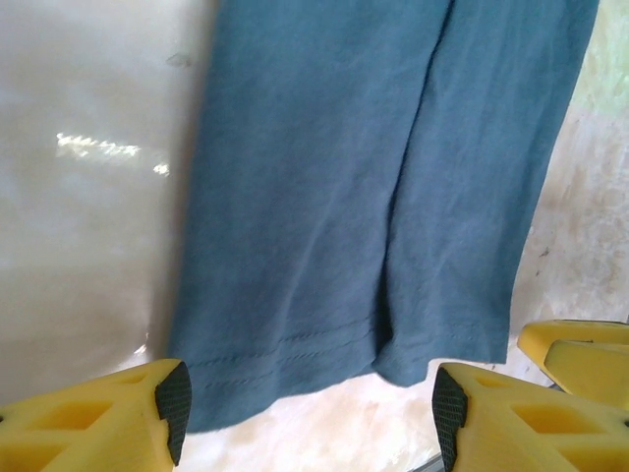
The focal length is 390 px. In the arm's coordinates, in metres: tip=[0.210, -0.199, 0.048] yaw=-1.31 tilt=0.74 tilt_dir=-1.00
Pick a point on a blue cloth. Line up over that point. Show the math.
Blue cloth: pixel (378, 133)
Where the gripper would land: (244, 334)
Gap right in the picture ≈ 0.058 m
Gap up in the picture ≈ 0.060 m
Picture right, in the arm's axes = (cos(yaw), sin(yaw)) = (cos(-1.31), sin(-1.31)) = (0.258, -0.966)
Picture up, in the arm's axes = (-sin(yaw), cos(yaw)) = (0.966, 0.258)
Move = gap right · picture right + gap up · picture up = 0.058 · (0.258, -0.966) + 0.060 · (0.966, 0.258) = (0.073, -0.041) m
New position = tip + move = (0.210, -0.199) + (0.073, -0.041) = (0.283, -0.240) m
Distance to move = √(0.073² + (-0.041)²) = 0.084 m
Lined up before the move (within 0.02 m)? 0.084 ≥ 0.02, so no
